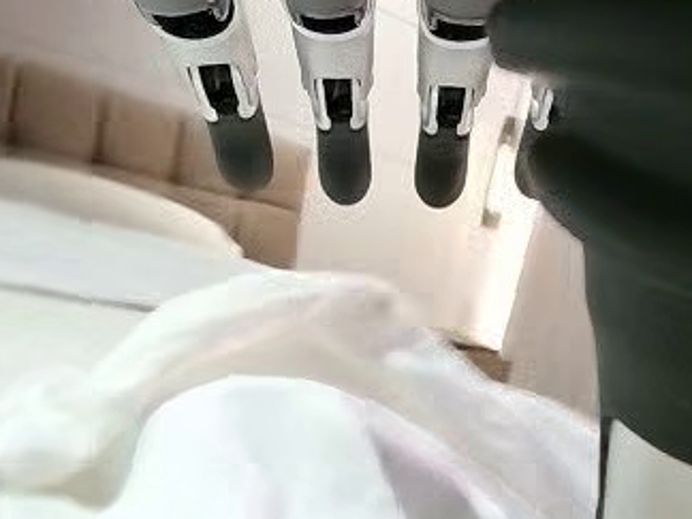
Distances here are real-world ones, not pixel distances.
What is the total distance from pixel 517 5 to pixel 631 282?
2.5 centimetres

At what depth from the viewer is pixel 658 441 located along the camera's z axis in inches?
2.27

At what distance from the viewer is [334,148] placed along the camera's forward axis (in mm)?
177

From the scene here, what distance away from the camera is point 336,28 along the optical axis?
14.4 centimetres

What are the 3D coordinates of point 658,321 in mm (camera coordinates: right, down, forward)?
(26, 5, 54)

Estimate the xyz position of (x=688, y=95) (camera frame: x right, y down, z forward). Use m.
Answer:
(0.024, -0.011, 0.047)

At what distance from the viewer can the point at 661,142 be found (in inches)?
2.00

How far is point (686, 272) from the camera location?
0.164ft

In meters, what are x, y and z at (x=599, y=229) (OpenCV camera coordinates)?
(0.022, -0.003, 0.056)

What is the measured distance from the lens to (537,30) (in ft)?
0.185

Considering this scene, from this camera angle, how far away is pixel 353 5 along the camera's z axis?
13.3cm

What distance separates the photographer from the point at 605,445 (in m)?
0.065

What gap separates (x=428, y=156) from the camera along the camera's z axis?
0.184 metres
